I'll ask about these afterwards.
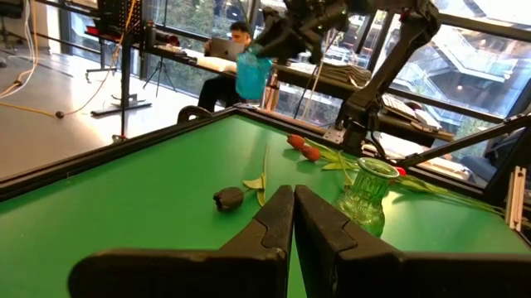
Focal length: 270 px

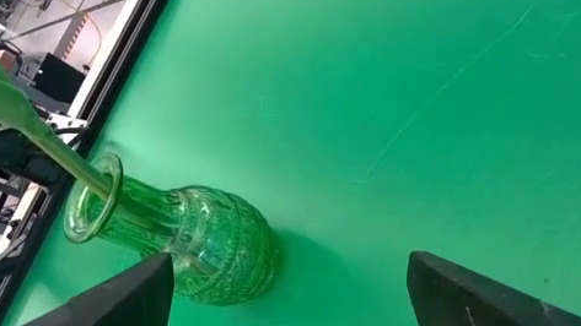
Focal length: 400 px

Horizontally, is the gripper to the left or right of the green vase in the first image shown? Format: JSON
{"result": "left"}
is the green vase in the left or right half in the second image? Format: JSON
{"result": "left"}
